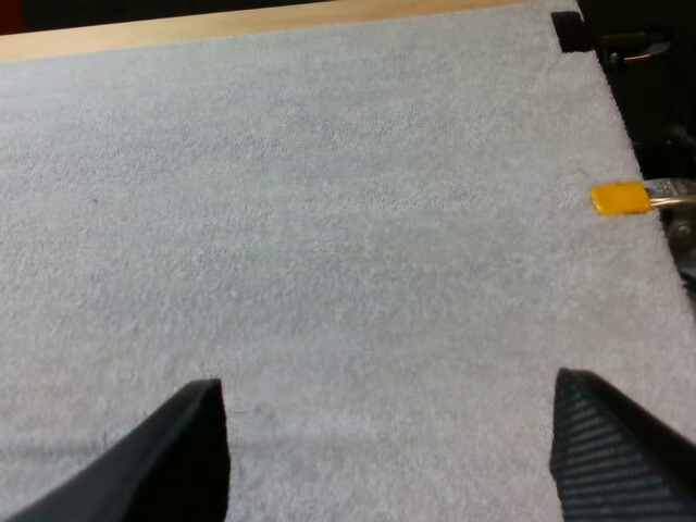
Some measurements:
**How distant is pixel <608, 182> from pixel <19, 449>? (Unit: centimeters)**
41 cm

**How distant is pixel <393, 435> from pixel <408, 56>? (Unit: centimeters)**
37 cm

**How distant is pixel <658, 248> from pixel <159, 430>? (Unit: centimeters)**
40 cm

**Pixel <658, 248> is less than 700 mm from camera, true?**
yes

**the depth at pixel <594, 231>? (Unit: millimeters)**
439 mm

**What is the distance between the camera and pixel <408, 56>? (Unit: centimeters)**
60 cm

